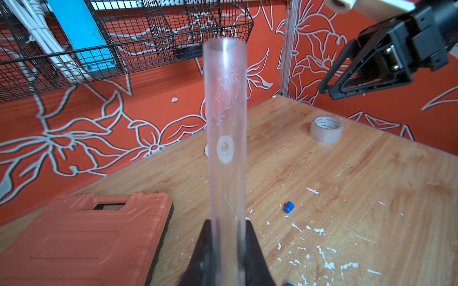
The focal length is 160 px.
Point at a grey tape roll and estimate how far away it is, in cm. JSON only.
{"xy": [331, 124], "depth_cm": 55.2}
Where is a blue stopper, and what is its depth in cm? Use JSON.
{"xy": [290, 206], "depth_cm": 35.1}
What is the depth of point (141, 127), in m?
0.525
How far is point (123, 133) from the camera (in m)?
0.500
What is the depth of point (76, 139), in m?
0.433
